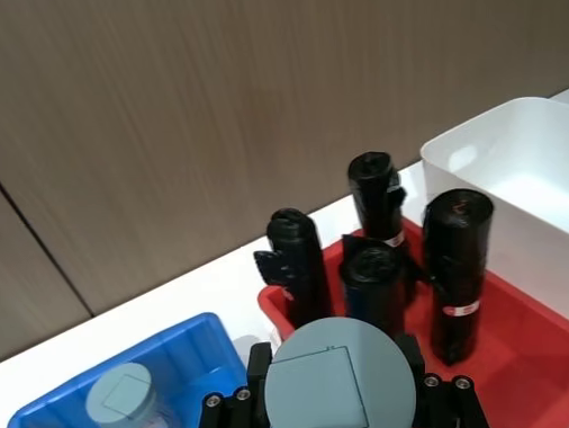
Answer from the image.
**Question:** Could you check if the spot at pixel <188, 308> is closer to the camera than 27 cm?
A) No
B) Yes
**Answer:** A) No

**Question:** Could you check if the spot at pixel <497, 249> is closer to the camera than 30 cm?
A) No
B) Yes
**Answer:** A) No

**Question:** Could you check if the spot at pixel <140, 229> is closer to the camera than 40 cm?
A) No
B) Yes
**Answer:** A) No

